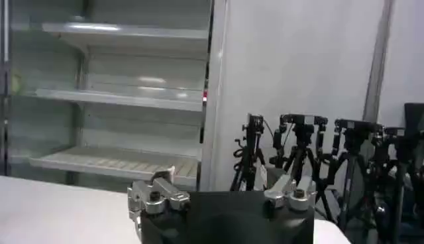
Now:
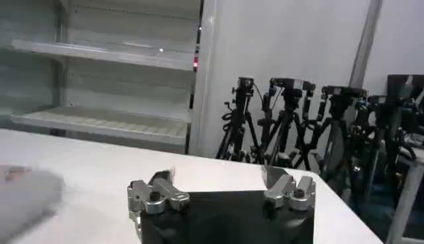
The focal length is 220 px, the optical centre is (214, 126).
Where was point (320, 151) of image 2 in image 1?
[339, 188]
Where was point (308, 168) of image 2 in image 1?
[326, 206]
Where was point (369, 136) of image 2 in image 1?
[391, 170]
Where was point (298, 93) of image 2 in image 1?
[310, 128]
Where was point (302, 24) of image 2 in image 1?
[309, 58]
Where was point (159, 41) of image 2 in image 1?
[170, 80]
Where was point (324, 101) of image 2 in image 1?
[338, 134]
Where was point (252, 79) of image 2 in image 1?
[261, 117]
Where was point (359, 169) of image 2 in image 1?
[384, 210]
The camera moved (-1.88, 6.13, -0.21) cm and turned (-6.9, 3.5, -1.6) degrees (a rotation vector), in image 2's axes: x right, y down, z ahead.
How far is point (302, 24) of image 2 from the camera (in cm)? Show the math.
In image 1: (309, 58)
Lens distortion: small
Corrected for the turn = (309, 58) rotated by (6.9, -3.5, 1.6) degrees = (300, 32)
Disparity in y = 32 − 24 = 8 px, too small to triangulate
Estimated depth ≈ 149.2 cm
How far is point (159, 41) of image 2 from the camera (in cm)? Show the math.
In image 1: (170, 80)
Lens distortion: small
Corrected for the turn = (170, 80) rotated by (6.9, -3.5, 1.6) degrees = (156, 49)
Disparity in y = 49 − 41 = 8 px, too small to triangulate
Estimated depth ≈ 138.6 cm
